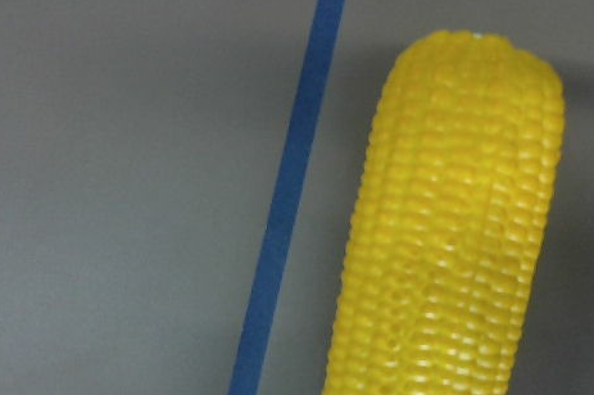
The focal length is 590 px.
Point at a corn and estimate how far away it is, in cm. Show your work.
Pixel: (467, 128)
Edges: (342, 274), (524, 313)
Span in pixels = √((524 - 342)² + (313 - 274)²) = 186 px
Physical span ≈ 4.9 cm
Depth = focal length × physical span / span in pixels = 590 × 4.9 / 186 = 15.5 cm
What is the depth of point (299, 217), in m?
0.199
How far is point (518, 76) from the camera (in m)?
0.148
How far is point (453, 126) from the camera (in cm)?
14.6
